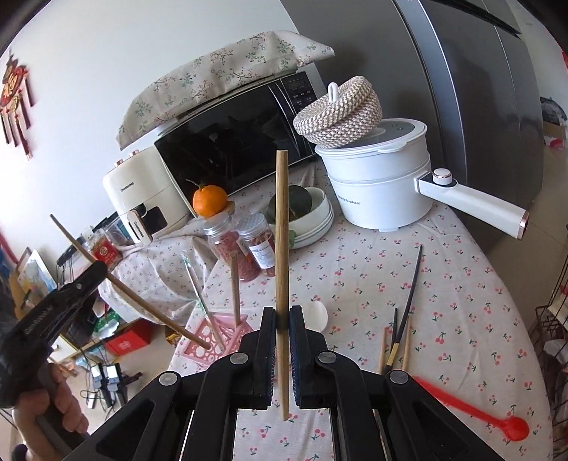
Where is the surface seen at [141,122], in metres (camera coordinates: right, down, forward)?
(-0.343, -0.274, 0.440)

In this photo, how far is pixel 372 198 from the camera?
0.389m

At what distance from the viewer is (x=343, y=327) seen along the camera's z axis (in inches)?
11.92

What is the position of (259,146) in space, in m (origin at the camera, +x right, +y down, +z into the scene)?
(-0.065, -0.228, 0.593)

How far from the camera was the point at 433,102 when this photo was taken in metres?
0.379

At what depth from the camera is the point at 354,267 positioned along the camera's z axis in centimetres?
39.3

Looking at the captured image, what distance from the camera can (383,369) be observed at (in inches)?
8.80

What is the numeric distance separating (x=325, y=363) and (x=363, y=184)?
357 millimetres

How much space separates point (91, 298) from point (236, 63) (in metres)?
1.119

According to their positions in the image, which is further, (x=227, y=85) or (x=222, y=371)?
(x=227, y=85)

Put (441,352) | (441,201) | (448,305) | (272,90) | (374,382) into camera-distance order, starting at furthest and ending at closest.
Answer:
1. (272,90)
2. (441,201)
3. (448,305)
4. (441,352)
5. (374,382)

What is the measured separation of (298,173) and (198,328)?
0.530 m

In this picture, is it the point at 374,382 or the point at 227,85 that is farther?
the point at 227,85

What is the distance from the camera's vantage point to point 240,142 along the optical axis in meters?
0.575

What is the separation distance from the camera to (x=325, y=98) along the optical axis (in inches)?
16.59

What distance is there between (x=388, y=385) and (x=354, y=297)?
0.964 feet

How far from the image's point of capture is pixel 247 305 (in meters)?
0.418

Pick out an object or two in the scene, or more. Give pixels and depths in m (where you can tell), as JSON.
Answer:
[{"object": "utensil basket", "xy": [226, 336]}, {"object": "microwave", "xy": [237, 141], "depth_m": 0.571}]
